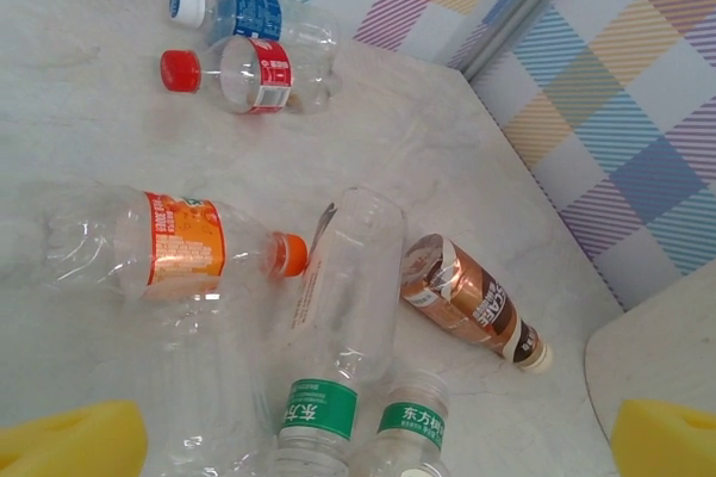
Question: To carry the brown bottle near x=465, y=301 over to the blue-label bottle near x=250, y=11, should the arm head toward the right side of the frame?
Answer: No.

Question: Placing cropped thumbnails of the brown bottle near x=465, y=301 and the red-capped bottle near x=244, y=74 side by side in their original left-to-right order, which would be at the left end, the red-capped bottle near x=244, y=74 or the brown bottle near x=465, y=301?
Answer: The red-capped bottle.

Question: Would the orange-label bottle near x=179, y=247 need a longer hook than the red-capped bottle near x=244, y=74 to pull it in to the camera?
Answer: No.

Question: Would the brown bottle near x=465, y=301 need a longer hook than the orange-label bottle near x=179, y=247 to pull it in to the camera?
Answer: Yes.

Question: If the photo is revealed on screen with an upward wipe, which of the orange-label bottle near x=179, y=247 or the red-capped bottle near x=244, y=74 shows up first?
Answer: The orange-label bottle.

